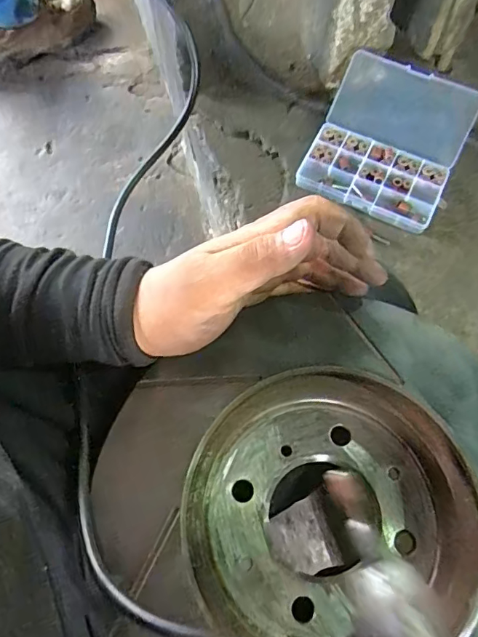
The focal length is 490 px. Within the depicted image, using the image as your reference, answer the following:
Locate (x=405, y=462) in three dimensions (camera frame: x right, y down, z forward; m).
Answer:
(0.103, 0.089, 0.302)

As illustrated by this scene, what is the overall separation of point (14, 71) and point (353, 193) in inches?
31.08

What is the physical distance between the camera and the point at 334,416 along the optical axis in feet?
1.027

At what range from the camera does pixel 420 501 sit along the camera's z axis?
292 mm

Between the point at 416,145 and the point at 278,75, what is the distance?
218mm

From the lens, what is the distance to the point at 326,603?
27.4 cm

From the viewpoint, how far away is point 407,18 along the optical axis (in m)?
0.641

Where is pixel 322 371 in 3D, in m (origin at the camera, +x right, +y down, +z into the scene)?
(0.050, 0.032, 0.292)

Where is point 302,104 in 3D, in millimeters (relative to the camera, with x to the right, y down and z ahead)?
(84, -285, 649)

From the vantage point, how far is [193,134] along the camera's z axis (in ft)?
2.188

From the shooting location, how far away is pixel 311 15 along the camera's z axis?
619 mm

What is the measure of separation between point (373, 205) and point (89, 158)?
585mm

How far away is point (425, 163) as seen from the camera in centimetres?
60.9

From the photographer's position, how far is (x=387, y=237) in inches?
23.18

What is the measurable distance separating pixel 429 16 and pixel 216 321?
57.7cm

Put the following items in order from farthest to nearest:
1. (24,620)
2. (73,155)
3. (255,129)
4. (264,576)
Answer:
(73,155), (255,129), (264,576), (24,620)

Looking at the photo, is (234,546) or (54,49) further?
(54,49)

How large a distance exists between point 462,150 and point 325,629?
0.557 m

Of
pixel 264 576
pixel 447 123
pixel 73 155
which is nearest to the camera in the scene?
pixel 264 576

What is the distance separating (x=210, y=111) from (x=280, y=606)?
594 millimetres

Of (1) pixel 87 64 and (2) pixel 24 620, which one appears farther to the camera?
(1) pixel 87 64

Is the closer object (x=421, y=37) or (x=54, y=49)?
(x=421, y=37)

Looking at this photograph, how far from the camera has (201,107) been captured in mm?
662
